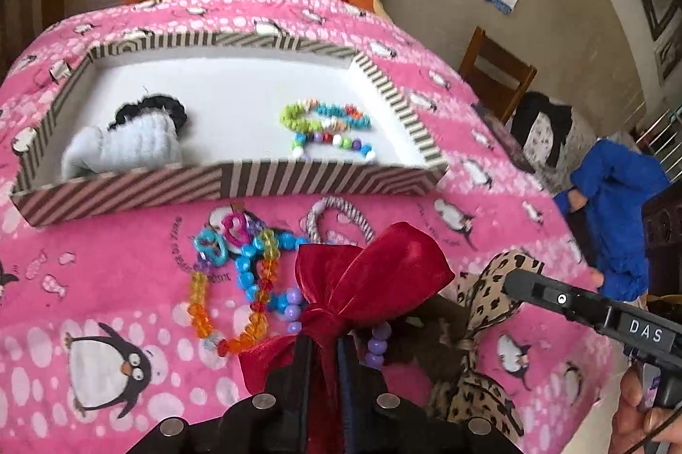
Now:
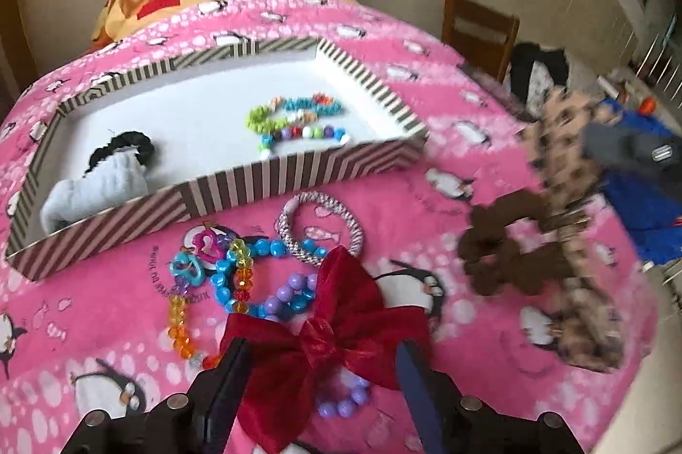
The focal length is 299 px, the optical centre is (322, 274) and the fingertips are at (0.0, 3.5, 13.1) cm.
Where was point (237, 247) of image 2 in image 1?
[266, 236]
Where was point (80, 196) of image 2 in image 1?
[111, 148]
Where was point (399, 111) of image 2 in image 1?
[423, 141]
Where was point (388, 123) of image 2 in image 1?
[411, 150]
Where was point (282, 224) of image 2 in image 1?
[310, 223]
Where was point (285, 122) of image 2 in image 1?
[319, 126]
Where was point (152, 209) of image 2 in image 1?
[187, 180]
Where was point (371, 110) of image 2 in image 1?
[397, 134]
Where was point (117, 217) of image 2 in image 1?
[149, 179]
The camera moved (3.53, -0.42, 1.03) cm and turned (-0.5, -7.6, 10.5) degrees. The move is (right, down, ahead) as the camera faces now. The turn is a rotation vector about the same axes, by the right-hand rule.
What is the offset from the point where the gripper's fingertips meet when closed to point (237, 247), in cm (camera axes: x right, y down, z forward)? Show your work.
In image 1: (266, 236)
Lens distortion: small
With the camera's turn undone = (266, 236) rotated by (0.5, 7.6, -10.5) degrees = (300, 241)
Shift in x = 300 - 237 = 63 px
Pixels from centre = 300 - 322 = -22 px
Depth = (focal length * move right - pixels from centre * move ahead) / shift = (299 * 3.53 - (-22) * 1.03) / 63 = (1055.47 - (-22.66)) / 63 = 1078.13 / 63 = 17.1 cm
Right of the camera = (x - centre x) * depth / focal length = (237 - 322) * 17.1 / 299 = -4.9 cm
Down from the camera = (y - centre y) * depth / focal length = (247 - 274) * 17.1 / 299 = -1.5 cm
From the fingertips = (right, down, depth) - fingertips = (-4.9, -1.5, 17.1) - (0.0, 3.5, 13.1) = (-4.9, -5.0, 4.0) cm
Between the fingers? no
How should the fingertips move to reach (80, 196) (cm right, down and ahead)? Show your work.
In image 1: (111, 148)
Lens distortion: too large to triangulate
Depth ~ 13.8 cm
Right of the camera ~ -15.3 cm
Down from the camera ~ -4.9 cm
From the fingertips = (right, down, depth) - fingertips = (-15.3, -4.9, 13.8) - (0.0, 3.5, 13.1) = (-15.3, -8.4, 0.7) cm
Between the fingers? no
